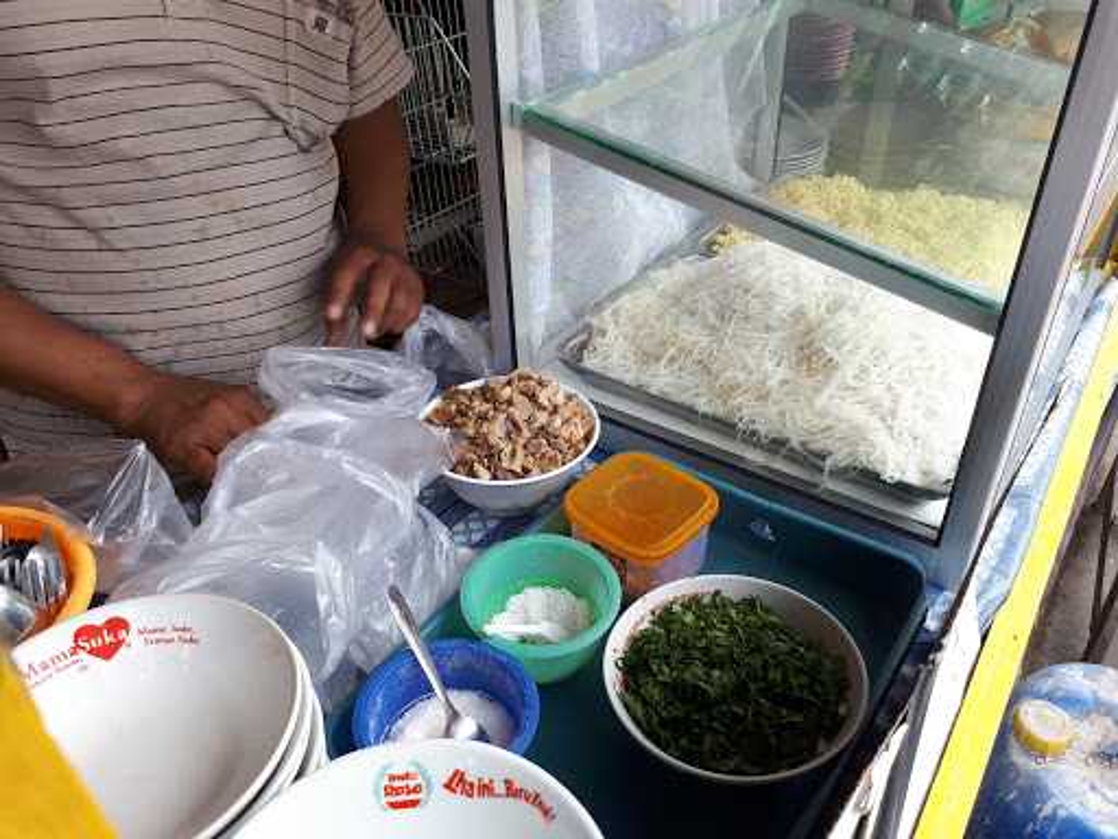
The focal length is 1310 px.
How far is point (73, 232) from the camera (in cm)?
119.7
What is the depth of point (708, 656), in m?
0.999
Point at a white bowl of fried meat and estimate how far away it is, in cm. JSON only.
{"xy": [514, 440], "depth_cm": 113.9}
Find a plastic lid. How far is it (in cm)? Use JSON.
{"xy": [640, 507], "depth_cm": 110.1}
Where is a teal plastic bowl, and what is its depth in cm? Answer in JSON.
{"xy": [542, 571], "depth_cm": 107.2}
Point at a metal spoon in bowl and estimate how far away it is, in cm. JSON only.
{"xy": [431, 671], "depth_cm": 93.0}
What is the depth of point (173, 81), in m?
1.181
